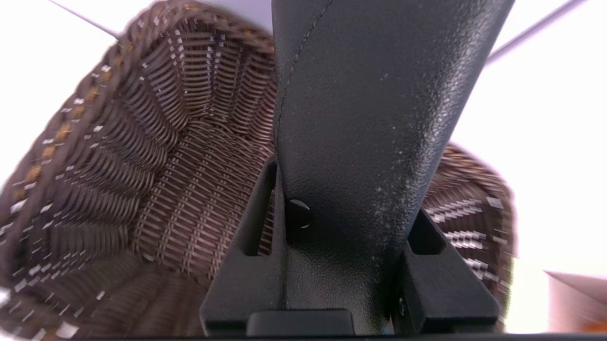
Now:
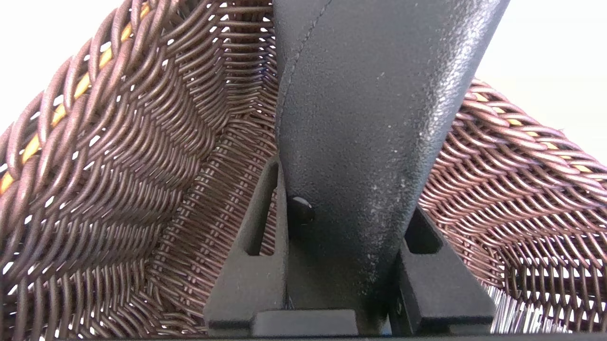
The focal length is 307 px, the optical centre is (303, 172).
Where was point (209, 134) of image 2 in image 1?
[173, 132]
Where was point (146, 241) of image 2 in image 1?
[129, 211]
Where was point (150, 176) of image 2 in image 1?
[131, 159]
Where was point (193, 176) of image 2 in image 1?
[162, 163]
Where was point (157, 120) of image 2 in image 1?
[136, 118]
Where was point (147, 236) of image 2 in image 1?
[129, 207]
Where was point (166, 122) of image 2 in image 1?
[142, 120]
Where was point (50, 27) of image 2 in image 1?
[41, 57]
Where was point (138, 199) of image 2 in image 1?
[123, 176]
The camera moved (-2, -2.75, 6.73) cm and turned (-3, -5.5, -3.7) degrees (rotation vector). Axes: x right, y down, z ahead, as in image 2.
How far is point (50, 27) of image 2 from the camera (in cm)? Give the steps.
Match in image 1: (41, 57)
Lens distortion: small
With the camera's turn undone = (41, 57) rotated by (3, 5.5, 3.7) degrees = (91, 32)
Shift in x = 91 - 50 = 41 px
Pixels from centre = 91 - 303 = -212 px
Depth = (focal length * move right - pixels from centre * move ahead) / shift = (307 * (-2) - (-212) * 6.73) / 41 = (-614 - (-1426.76)) / 41 = 812.76 / 41 = 19.8 cm
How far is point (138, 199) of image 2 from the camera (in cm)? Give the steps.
Match in image 1: (123, 176)
Lens distortion: small
With the camera's turn undone = (123, 176) rotated by (3, 5.5, 3.7) degrees = (161, 150)
Shift in y = 150 - 199 = -49 px
Pixels from centre = 150 - 172 = -22 px
Depth = (focal length * move down - pixels from centre * move ahead) / shift = (307 * (-2.75) - (-22) * 6.73) / (-49) = (-844.25 - (-148.06)) / (-49) = -696.19 / (-49) = 14.2 cm
